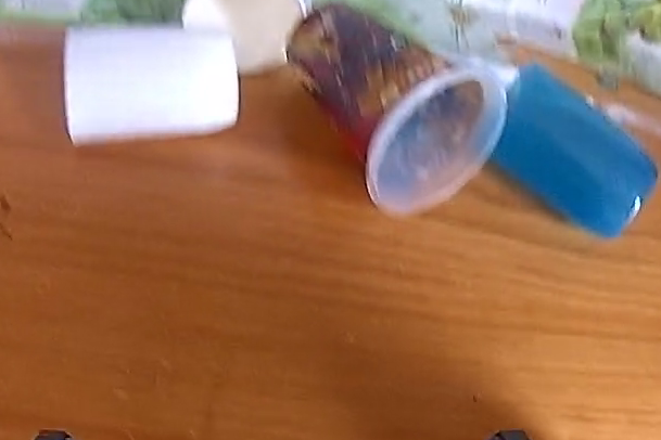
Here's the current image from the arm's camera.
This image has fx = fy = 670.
Operator: Tell me which way the white cup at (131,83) should move sideways to be centred in the frame.
(a) left
(b) right
Robot: b
Operator: Is the width of the white cup over 4 cm?
(a) Yes
(b) No
Robot: a
